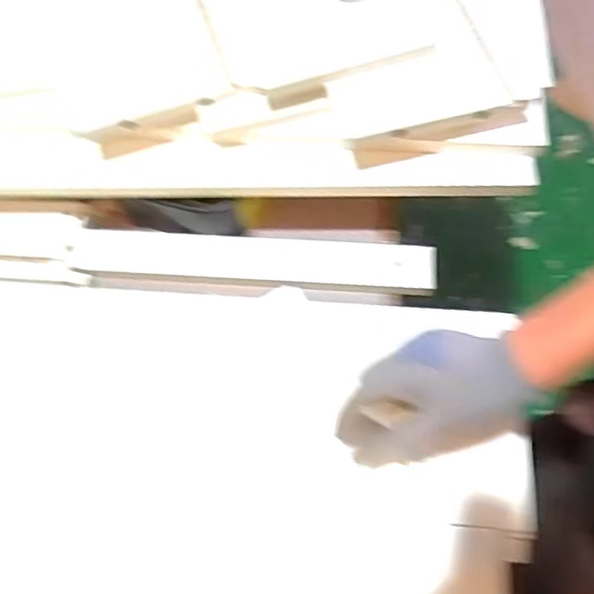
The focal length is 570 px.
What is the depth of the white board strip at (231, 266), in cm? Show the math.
Opposite edges: (73, 248), (435, 271)
True size ≈ 38.9 cm
Size in the image = √((435 - 73)² + (271 - 248)²) = 363 px
Depth = focal length × true size / size in the image = 570 × 38.9 / 363 = 61.1 cm
